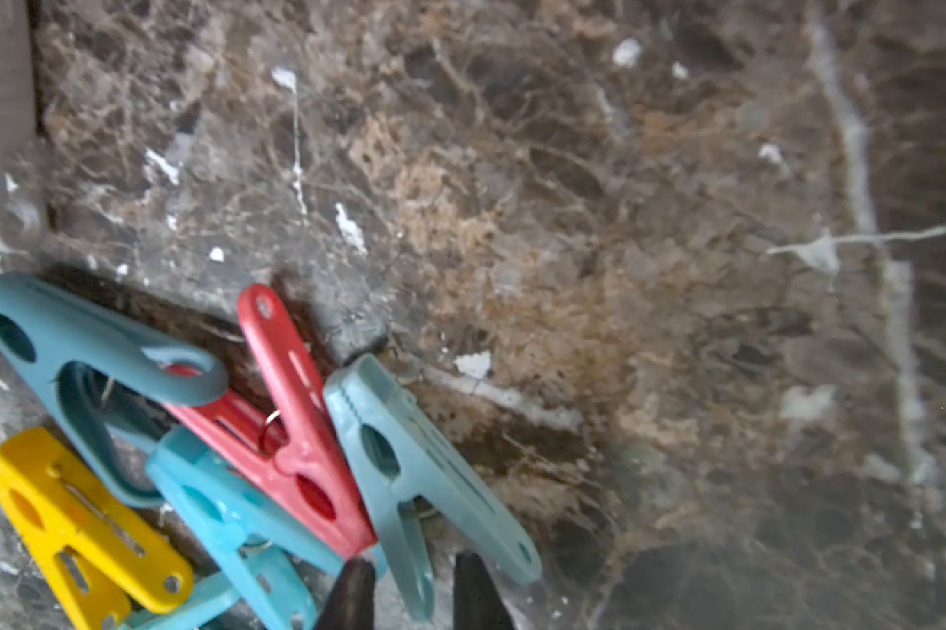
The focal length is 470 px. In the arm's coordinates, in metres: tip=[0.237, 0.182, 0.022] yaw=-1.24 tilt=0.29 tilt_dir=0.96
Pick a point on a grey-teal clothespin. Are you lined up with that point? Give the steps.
Grey-teal clothespin: at (418, 450)
Spot straight below the gripper: (415, 573)
Gap right in the image ≈ 0.001 m
Gap up in the image ≈ 0.026 m
Image right, in the arm's axes = (cos(yaw), sin(yaw)) = (cos(-1.24), sin(-1.24)) = (0.325, -0.946)
Image up, in the arm's axes = (-sin(yaw), cos(yaw)) = (0.946, 0.325)
Move = gap right * image right + gap up * image up = 0.001 * (0.325, -0.946) + 0.026 * (0.946, 0.325) = (0.025, 0.008) m
New position = tip + move = (0.237, 0.182) + (0.025, 0.008) = (0.262, 0.190) m
Length of the move = sqrt(0.025^2 + 0.008^2) = 0.026 m
Lined up (within 0.02 m)? 0.026 >= 0.02, so no
